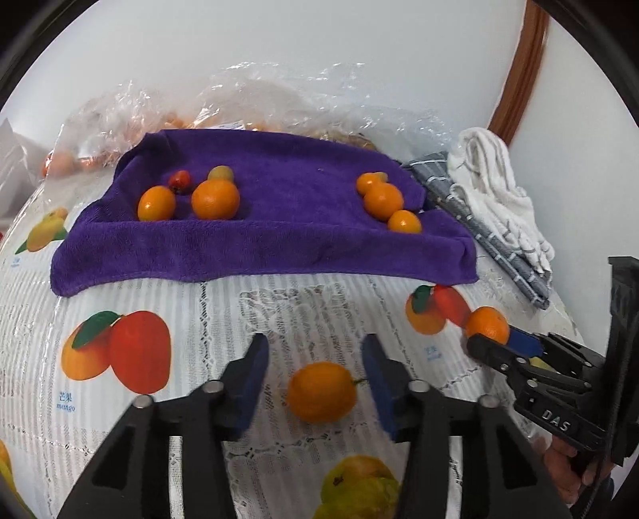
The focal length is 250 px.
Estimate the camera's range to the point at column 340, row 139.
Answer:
~333 mm.
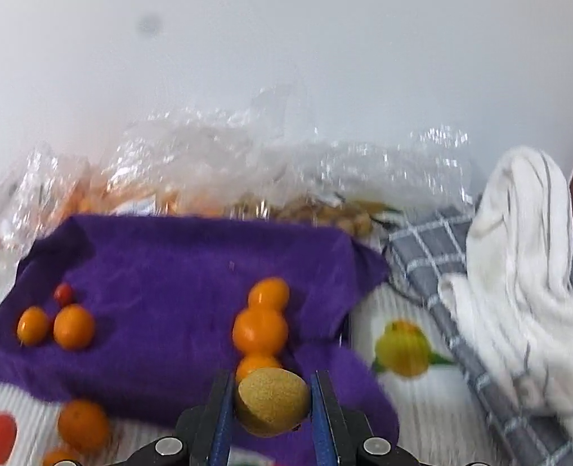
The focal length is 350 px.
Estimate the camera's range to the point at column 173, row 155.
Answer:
~392 mm.
